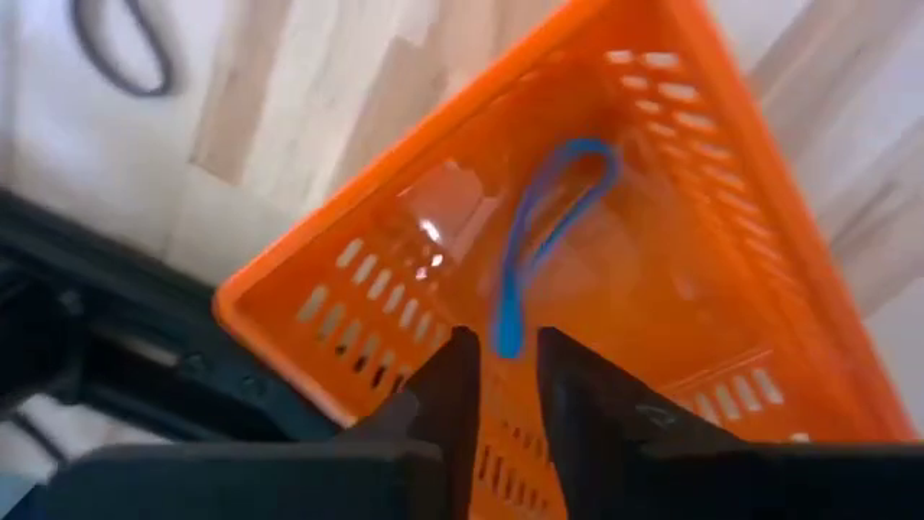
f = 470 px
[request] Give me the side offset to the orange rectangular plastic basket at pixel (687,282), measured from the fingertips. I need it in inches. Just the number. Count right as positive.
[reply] 2.5
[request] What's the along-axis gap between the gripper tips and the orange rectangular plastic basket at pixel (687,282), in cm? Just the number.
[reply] 4.9
